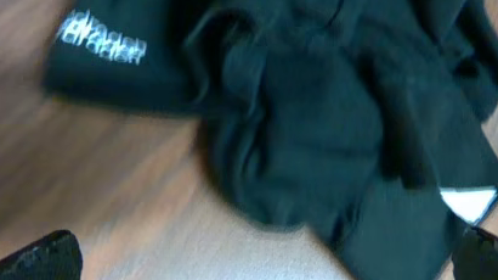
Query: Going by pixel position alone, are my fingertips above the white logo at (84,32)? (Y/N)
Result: N.
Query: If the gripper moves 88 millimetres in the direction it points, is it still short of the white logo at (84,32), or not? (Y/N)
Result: Y.
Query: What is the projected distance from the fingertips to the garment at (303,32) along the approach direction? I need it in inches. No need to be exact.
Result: ~5 inches.
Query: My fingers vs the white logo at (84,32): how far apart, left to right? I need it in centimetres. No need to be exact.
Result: 9 centimetres to the left.
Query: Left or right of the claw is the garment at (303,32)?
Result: Right.
